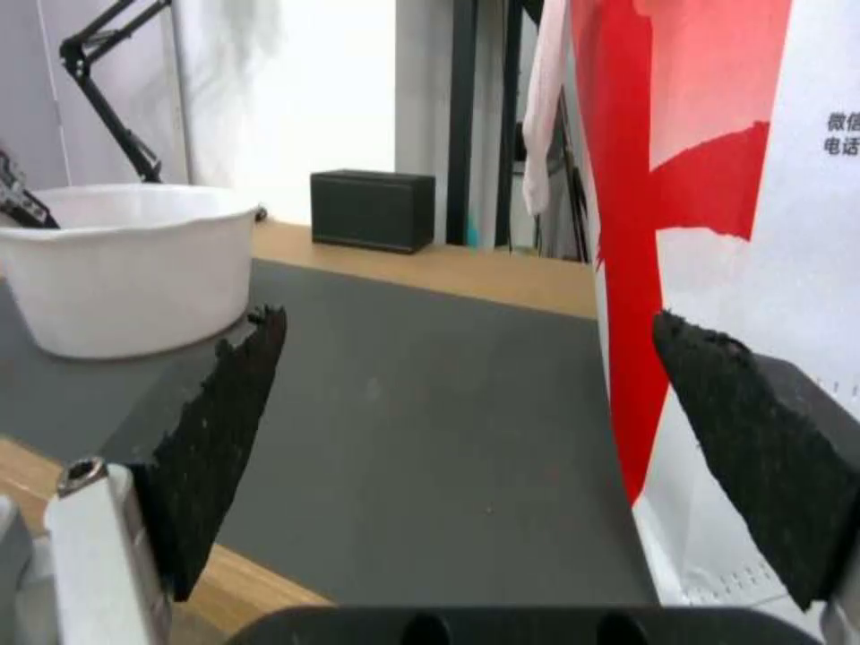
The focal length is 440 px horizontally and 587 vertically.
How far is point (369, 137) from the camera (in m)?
0.867
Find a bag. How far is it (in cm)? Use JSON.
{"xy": [718, 158], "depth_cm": 17.0}
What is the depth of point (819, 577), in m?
0.078
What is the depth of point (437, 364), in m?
0.415
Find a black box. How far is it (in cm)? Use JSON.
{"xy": [359, 209], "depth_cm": 77.0}
